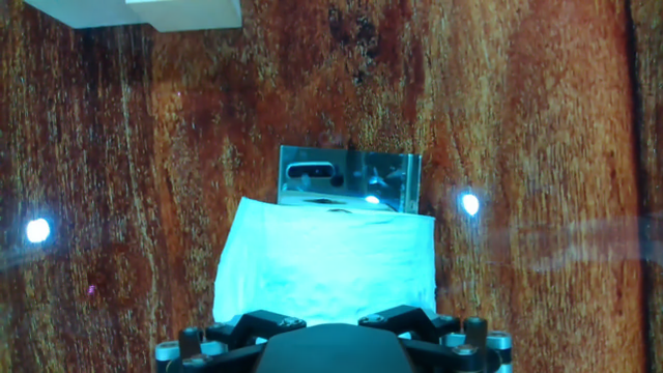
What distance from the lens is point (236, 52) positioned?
1.114ft

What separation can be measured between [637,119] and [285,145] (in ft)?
0.859

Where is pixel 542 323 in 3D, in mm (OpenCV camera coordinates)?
(156, 98, 354)

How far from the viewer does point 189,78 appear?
34.0cm

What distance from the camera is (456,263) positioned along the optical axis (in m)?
0.350

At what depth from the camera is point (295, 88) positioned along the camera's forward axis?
34.1 centimetres

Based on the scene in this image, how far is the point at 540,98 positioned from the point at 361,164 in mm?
141

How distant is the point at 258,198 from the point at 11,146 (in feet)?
0.595

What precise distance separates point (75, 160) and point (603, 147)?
38.9 centimetres

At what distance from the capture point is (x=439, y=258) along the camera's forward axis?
34.9 cm

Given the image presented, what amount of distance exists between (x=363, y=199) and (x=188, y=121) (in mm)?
139

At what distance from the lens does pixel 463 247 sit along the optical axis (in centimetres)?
34.9

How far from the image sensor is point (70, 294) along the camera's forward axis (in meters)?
0.346

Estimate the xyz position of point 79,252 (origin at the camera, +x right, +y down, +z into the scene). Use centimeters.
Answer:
(-18.8, 4.3, 34.5)

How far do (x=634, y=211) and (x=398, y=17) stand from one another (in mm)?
228

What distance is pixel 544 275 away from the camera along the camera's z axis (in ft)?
1.154

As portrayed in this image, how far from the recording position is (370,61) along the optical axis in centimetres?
34.2

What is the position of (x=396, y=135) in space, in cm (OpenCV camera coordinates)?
(4.5, -4.3, 34.5)
